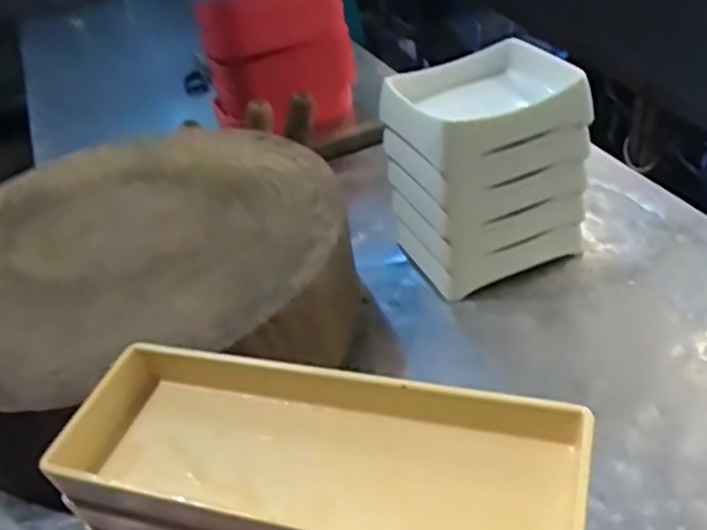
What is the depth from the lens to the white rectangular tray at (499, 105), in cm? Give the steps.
Edges: (392, 131), (582, 70)
Actual size parallel to the image plane ≈ 18.0 cm
Size in the image = √((582 − 392)² + (131 − 70)²) = 200 px
Focal length ≈ 700 px
Depth = focal length × actual size ÷ size in the image = 700 × 18.0 ÷ 200 = 63.0 cm
